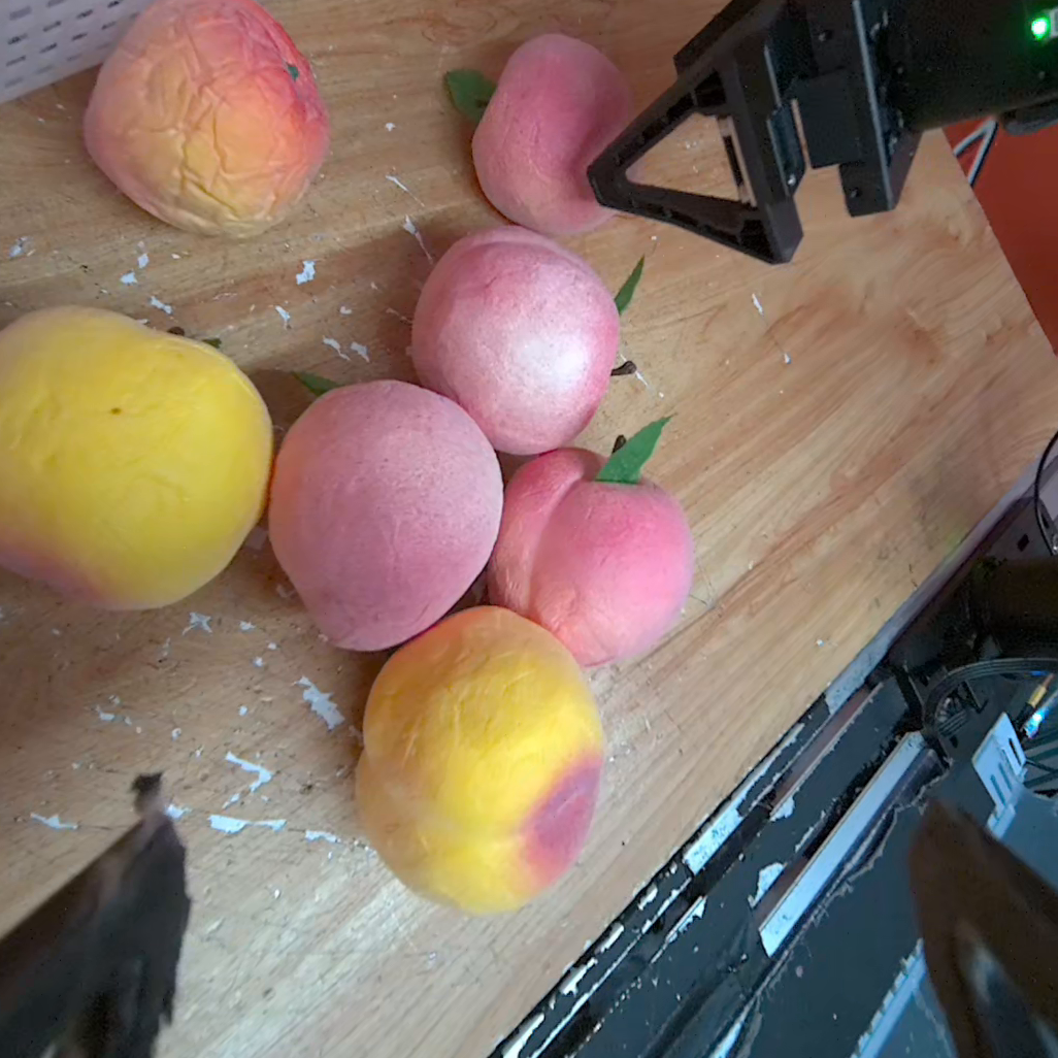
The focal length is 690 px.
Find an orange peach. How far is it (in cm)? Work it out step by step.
Position in the image: (206, 117)
Edge pixels: (144, 209), (279, 24)
Span in the image = sqrt((279 - 144)**2 + (209 - 24)**2) = 229 px
Real span ~ 7.0 cm
Distance from the camera = focal length * real span / span in the image = 690 * 7.0 / 229 = 21.1 cm
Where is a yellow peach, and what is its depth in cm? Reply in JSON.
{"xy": [110, 430], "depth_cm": 16.7}
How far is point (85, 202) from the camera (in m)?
0.24
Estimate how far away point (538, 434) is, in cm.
24.3
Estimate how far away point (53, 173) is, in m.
0.24
